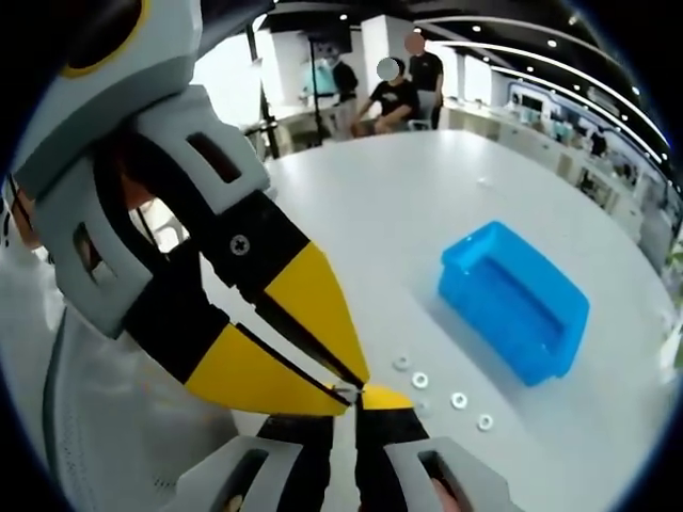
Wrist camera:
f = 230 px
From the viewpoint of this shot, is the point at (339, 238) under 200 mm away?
No.
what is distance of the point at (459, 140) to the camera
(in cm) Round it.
Roughly 68 cm.
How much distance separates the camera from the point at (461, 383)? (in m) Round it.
Roughly 0.17 m.
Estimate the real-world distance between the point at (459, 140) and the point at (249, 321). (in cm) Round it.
Roughly 91 cm.
